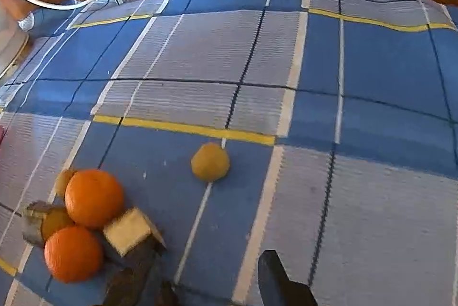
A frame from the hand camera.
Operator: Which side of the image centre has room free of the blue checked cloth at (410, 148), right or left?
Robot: left
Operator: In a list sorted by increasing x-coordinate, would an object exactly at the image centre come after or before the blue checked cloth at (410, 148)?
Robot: before
